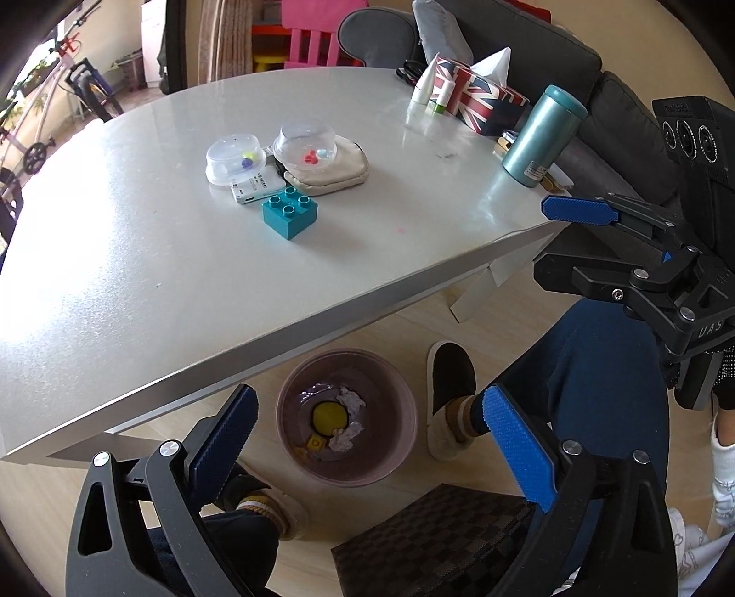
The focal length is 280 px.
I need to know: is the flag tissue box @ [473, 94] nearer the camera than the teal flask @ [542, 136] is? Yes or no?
no
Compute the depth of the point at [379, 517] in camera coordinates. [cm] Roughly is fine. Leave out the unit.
49
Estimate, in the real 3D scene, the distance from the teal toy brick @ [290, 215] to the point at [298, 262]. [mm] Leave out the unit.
36
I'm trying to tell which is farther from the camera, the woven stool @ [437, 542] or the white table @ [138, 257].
woven stool
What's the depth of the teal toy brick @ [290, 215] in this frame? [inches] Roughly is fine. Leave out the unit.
7
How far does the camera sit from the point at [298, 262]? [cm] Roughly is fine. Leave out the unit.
20
